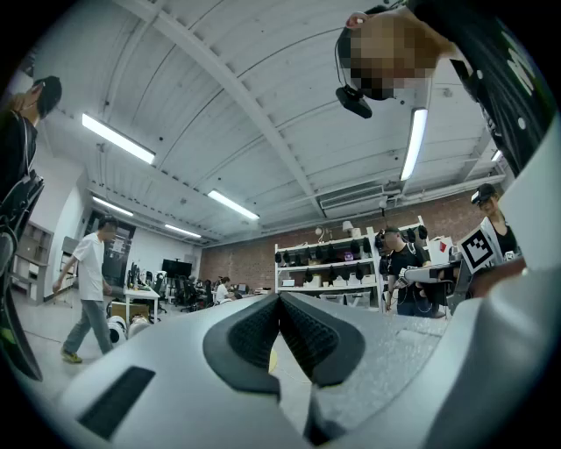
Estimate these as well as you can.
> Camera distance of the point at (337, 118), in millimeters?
1325 mm
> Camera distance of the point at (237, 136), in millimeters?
1561 mm
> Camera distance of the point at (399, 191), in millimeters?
2296 mm
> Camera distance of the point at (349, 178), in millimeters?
2347 mm
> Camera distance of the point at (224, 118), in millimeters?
1307 mm
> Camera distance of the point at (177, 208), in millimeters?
3219 mm
